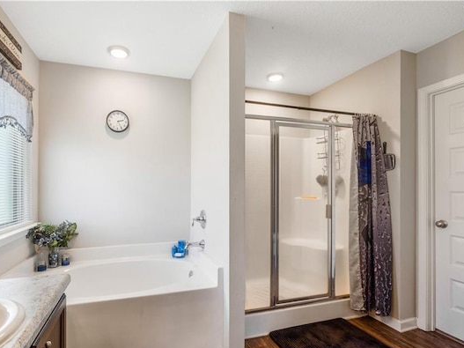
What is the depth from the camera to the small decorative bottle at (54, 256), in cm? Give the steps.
Edges: (53, 247), (53, 267)
Real size across the line of sight ≈ 18.6 cm
Size in the image = 267 − 247 = 20 px
Focal length ≈ 240 px
Depth = focal length × real size / size in the image = 240 × 18.6 / 20 = 223.2 cm
